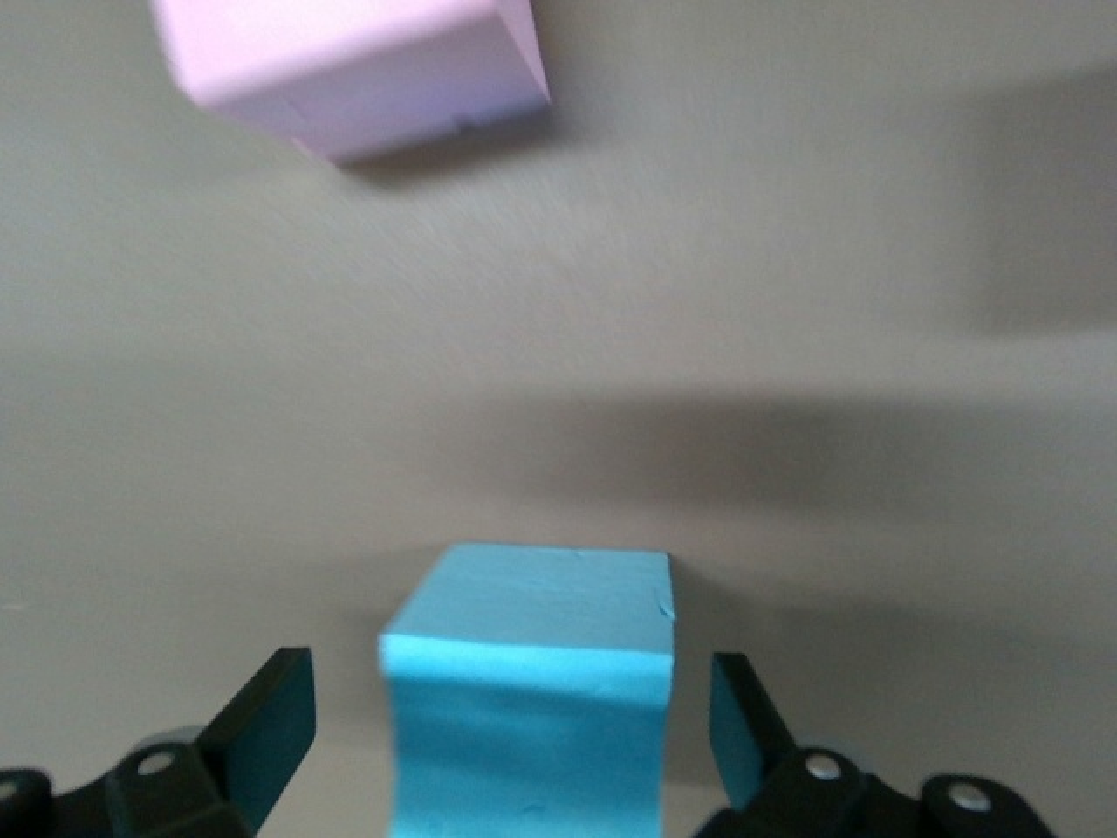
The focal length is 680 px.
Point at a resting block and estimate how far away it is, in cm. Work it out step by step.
Location: (529, 655)
Endpoints: (390, 691), (669, 691)
Apparent size = 669 − 390 = 279 px
Physical size ≈ 6.2 cm
Distance from the camera = focal length × physical size ÷ apparent size = 680 × 6.2 ÷ 279 = 15.1 cm
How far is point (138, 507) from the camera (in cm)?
22.4
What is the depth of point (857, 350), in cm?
18.7
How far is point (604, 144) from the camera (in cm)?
18.8
